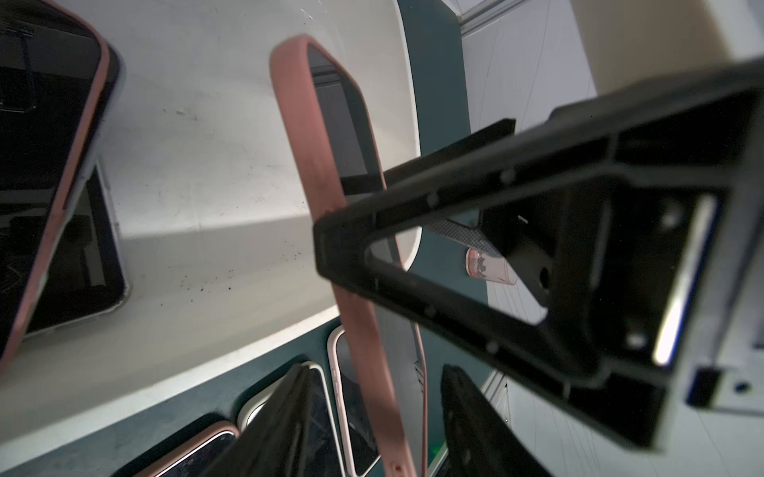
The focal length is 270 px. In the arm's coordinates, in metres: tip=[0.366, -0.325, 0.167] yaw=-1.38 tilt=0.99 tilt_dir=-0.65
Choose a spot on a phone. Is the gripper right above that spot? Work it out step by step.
Phone: pixel (189, 459)
Where the gripper would land: (378, 382)
Gap right in the picture ≈ -0.016 m
Gap up in the picture ≈ -0.074 m
Picture right, in the arm's axes = (cos(yaw), sin(yaw)) = (cos(-1.38), sin(-1.38)) = (0.190, -0.982)
Picture up, in the arm's axes = (-sin(yaw), cos(yaw)) = (0.982, 0.190)
Move = gap right × picture right + gap up × picture up = -0.016 × (0.190, -0.982) + (-0.074) × (0.982, 0.190) = (-0.076, 0.002) m
Target = tip + move = (0.366, -0.325) + (-0.076, 0.002) = (0.290, -0.323) m
Length of the move = √((-0.076)² + 0.002²) = 0.076 m
Lined up (within 0.02 m)? 0.076 ≥ 0.02, so no
